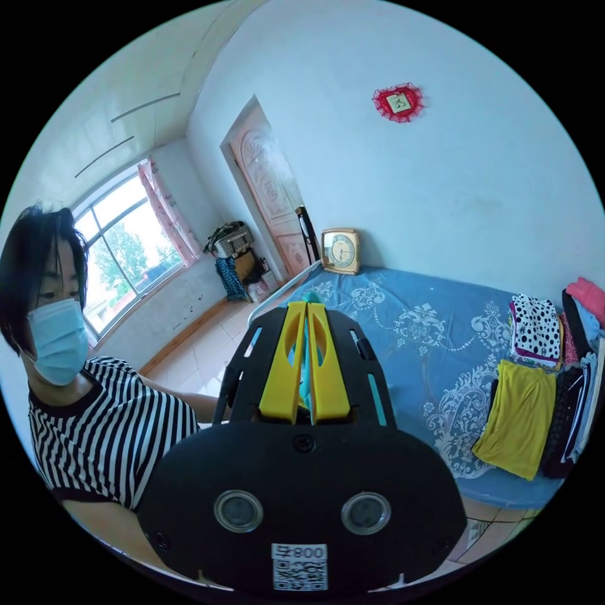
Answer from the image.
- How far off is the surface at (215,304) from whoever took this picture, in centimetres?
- around 348.9 cm
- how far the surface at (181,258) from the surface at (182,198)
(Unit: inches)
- around 46.8 in
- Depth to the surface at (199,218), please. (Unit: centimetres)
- around 284.0 cm
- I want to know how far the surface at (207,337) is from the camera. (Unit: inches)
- around 113.7 in
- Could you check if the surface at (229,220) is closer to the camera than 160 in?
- yes
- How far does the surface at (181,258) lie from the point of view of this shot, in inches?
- around 110.4 in
